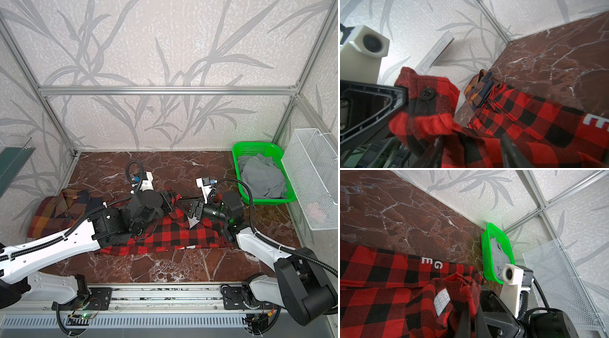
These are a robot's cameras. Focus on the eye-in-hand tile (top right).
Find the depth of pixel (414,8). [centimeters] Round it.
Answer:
around 59 cm
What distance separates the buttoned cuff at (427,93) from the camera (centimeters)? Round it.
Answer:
around 9 cm
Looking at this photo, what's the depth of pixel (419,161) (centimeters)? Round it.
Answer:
around 6 cm
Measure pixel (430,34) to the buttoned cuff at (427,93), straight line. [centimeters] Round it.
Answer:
around 69 cm
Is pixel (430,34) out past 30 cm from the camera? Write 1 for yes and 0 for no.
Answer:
1
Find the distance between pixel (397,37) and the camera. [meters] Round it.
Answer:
around 0.60 m
